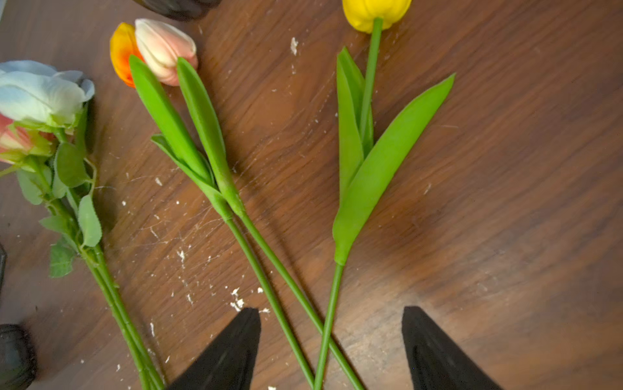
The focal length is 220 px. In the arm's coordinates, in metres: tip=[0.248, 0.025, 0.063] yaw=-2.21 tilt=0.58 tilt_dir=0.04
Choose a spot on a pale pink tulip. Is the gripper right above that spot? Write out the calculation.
Pale pink tulip: at (158, 47)
Going straight down, the gripper lands at: (360, 276)
Error right in the image ~ -0.141 m
Error up in the image ~ 0.149 m
Image right, in the arm's axes = (cos(yaw), sin(yaw)) = (cos(-2.21), sin(-2.21)) = (-0.597, -0.803)
Image up, in the arm's axes = (-sin(yaw), cos(yaw)) = (0.803, -0.597)
Move = error right * image right + error up * image up = -0.141 * (-0.597, -0.803) + 0.149 * (0.803, -0.597) = (0.204, 0.024) m
New position = tip + move = (0.248, 0.025) + (0.204, 0.024) = (0.452, 0.049) m
Length of the move = sqrt(0.204**2 + 0.024**2) = 0.205 m
Lined up (within 0.02 m)? 0.205 >= 0.02, so no
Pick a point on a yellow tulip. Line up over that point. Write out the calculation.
Yellow tulip: at (374, 13)
Going straight down, the gripper lands at: (360, 276)
Error right in the image ~ 0.011 m
Error up in the image ~ 0.141 m
Image right, in the arm's axes = (cos(yaw), sin(yaw)) = (cos(-2.21), sin(-2.21)) = (-0.597, -0.803)
Image up, in the arm's axes = (-sin(yaw), cos(yaw)) = (0.803, -0.597)
Move = error right * image right + error up * image up = 0.011 * (-0.597, -0.803) + 0.141 * (0.803, -0.597) = (0.107, -0.093) m
New position = tip + move = (0.248, 0.025) + (0.107, -0.093) = (0.355, -0.068) m
Length of the move = sqrt(0.107**2 + (-0.093)**2) = 0.142 m
Already lined up (within 0.02 m)? 0.142 >= 0.02, so no
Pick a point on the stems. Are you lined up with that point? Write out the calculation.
Stems: at (325, 333)
Going straight down, the gripper lands at: (360, 276)
Error right in the image ~ -0.022 m
Error up in the image ~ -0.038 m
Image right, in the arm's axes = (cos(yaw), sin(yaw)) = (cos(-2.21), sin(-2.21)) = (-0.597, -0.803)
Image up, in the arm's axes = (-sin(yaw), cos(yaw)) = (0.803, -0.597)
Move = error right * image right + error up * image up = -0.022 * (-0.597, -0.803) + (-0.038) * (0.803, -0.597) = (-0.017, 0.040) m
New position = tip + move = (0.248, 0.025) + (-0.017, 0.040) = (0.231, 0.065) m
Length of the move = sqrt((-0.017)**2 + 0.040**2) = 0.043 m
Lined up (within 0.02 m)? 0.043 >= 0.02, so no
